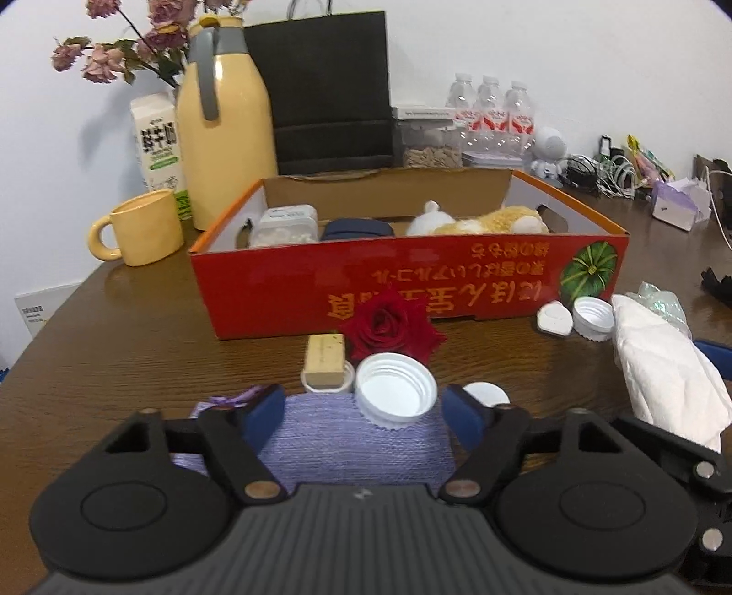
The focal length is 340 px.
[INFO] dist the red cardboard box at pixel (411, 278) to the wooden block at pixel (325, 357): 7.4cm
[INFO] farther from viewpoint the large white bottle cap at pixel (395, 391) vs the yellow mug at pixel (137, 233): the yellow mug
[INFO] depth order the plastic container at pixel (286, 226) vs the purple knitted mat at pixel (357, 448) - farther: the plastic container
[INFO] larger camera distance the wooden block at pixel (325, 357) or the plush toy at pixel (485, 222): the plush toy
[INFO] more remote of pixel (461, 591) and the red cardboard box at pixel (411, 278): the red cardboard box at pixel (411, 278)
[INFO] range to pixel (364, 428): 15.8cm
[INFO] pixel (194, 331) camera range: 24.9cm
